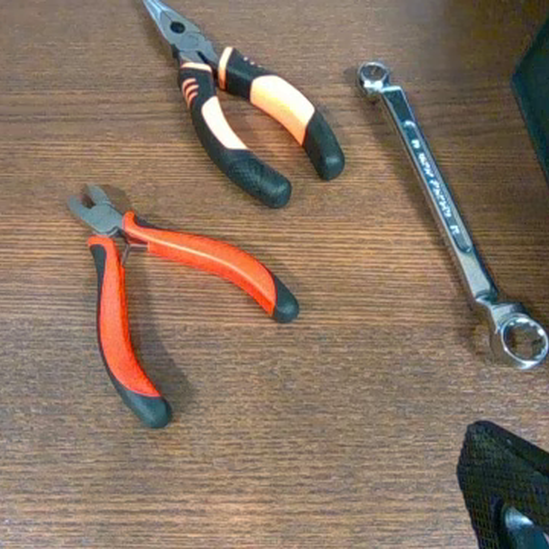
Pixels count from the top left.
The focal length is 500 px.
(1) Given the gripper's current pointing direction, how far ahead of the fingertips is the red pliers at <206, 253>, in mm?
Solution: Projected onto the approach axis, the distance from the fingertips to the red pliers at <206, 253> comes to 112 mm.
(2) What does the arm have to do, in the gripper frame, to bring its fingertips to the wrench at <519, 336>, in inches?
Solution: In the end effector's own frame, reaching the wrench at <519, 336> takes a move of 4.5 in to the right, 1.4 in down and 3.7 in forward.
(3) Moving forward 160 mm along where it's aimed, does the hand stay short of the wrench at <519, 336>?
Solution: No.
